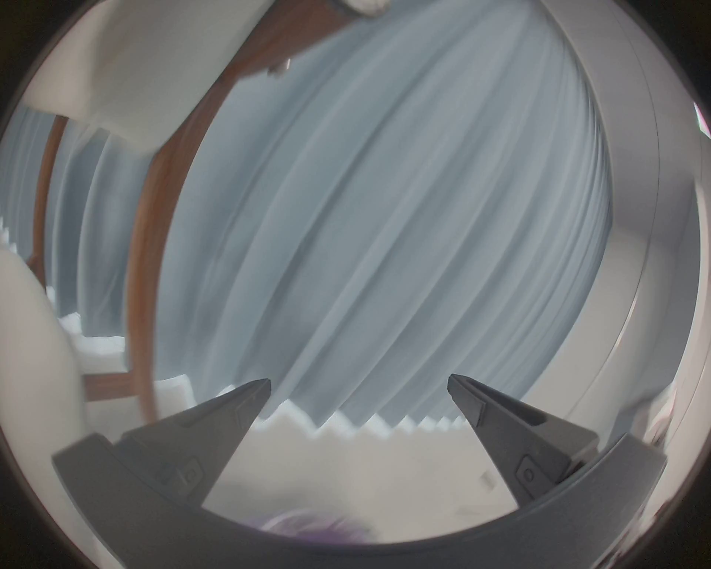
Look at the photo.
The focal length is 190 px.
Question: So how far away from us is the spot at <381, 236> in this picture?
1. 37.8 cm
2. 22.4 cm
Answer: 1.

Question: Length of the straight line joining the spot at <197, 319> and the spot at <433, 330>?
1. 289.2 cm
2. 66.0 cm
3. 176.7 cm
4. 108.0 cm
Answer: 2.

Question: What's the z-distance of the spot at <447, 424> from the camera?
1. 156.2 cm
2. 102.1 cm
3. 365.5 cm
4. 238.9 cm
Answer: 2.

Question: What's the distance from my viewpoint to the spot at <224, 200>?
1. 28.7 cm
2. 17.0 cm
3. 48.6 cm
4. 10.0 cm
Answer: 1.

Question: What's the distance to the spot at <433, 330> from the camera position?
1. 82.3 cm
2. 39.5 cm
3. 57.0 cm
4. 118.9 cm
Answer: 3.

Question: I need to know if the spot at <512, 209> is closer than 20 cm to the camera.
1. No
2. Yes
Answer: 1.

